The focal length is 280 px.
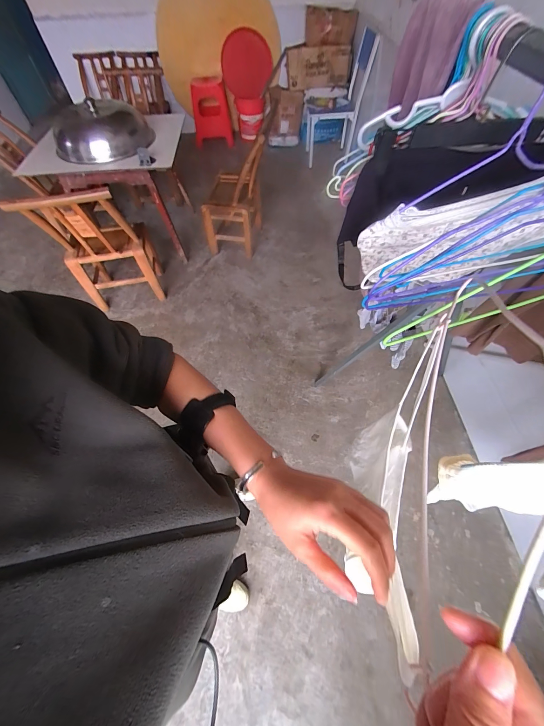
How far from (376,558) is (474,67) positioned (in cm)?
70.4

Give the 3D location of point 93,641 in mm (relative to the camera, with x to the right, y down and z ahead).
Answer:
(-105, 164, 164)

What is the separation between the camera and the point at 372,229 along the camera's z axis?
0.437 metres

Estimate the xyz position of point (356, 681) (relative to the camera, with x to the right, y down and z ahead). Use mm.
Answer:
(272, 1024, 898)

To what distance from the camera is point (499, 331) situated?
70.8cm

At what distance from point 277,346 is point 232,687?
1.308 metres

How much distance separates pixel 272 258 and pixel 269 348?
0.678 m

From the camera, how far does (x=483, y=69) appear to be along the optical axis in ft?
1.395

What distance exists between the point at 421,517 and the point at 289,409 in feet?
2.273

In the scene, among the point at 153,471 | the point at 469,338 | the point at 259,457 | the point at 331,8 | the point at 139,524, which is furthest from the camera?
the point at 331,8

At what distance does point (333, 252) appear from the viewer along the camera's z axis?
181.9 cm

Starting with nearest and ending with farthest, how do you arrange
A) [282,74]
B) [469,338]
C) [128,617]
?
[128,617] → [469,338] → [282,74]

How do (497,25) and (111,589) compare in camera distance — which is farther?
(497,25)

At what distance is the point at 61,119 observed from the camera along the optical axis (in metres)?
1.297

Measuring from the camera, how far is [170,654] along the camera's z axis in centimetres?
17.6

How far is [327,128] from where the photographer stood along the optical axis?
206.8cm

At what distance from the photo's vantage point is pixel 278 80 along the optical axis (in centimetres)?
173.5

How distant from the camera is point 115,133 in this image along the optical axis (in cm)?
122.6

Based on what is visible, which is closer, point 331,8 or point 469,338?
point 469,338

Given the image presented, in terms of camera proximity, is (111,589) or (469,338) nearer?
(111,589)

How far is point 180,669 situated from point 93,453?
157 millimetres

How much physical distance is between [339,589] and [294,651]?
1.064 m

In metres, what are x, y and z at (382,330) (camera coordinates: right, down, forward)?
(0.439, -0.131, 1.110)
